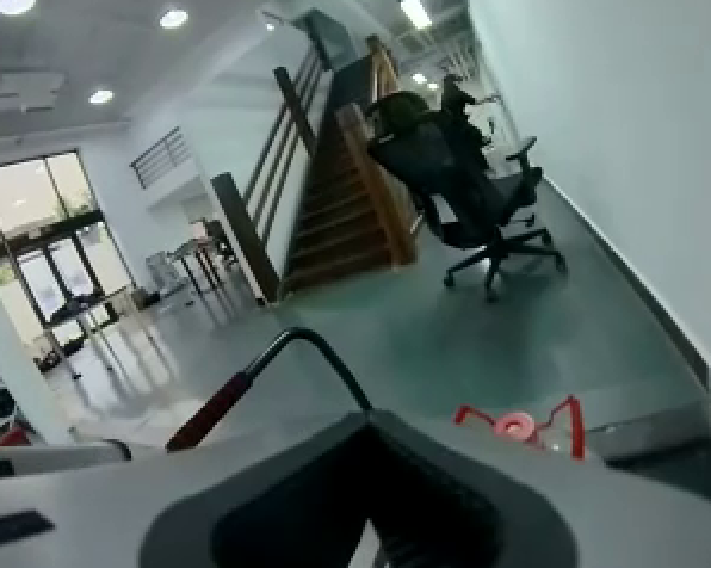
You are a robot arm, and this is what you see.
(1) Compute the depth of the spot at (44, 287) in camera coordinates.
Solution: It's about 659.6 cm away.
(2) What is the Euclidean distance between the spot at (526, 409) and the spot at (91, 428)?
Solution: 289.6 cm or so.
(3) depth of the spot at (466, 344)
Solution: Somewhere near 145.5 cm.
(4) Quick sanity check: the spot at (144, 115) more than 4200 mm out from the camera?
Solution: yes
